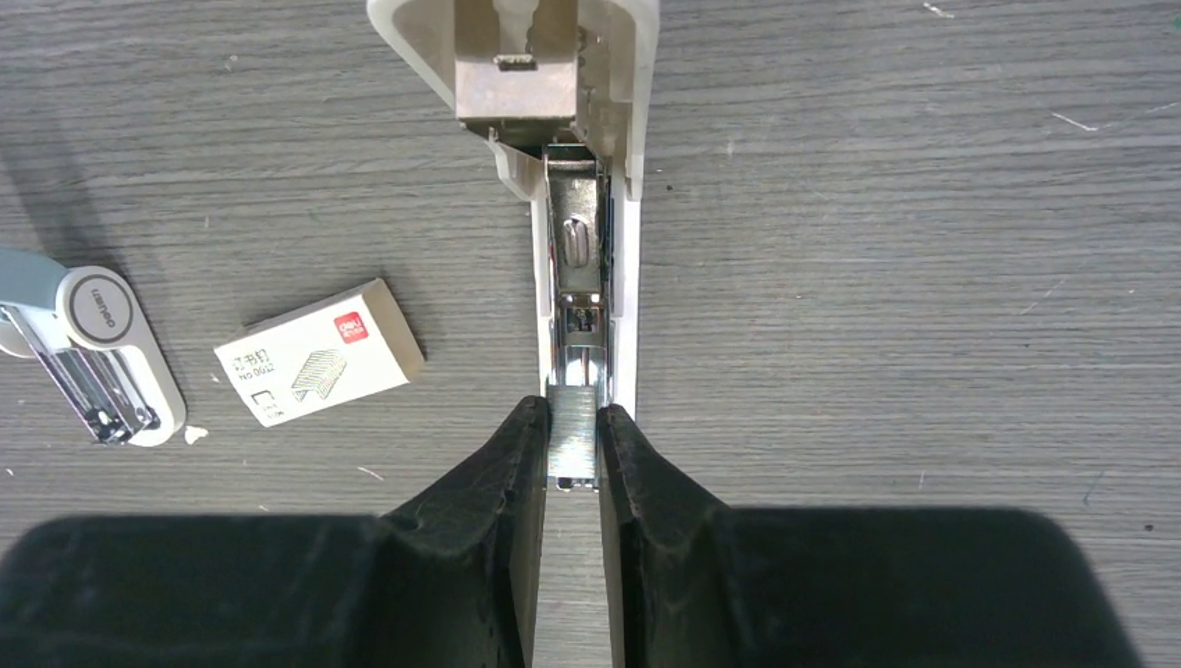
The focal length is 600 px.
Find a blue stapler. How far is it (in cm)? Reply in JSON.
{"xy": [91, 355], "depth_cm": 18.2}
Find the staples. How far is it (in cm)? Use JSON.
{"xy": [574, 448], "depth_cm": 15.0}
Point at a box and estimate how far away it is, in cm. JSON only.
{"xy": [318, 352], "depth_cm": 17.8}
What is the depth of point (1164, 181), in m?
0.158
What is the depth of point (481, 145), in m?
0.166
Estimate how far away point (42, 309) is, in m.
0.164
